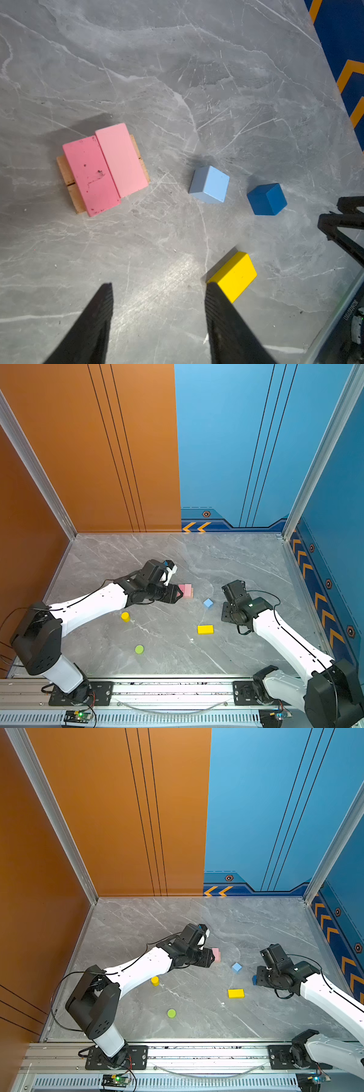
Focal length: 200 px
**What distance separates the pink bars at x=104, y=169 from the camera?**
178 mm

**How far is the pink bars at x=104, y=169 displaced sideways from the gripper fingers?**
Left by 46 mm

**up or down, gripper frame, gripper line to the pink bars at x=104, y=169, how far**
Up by 15 mm

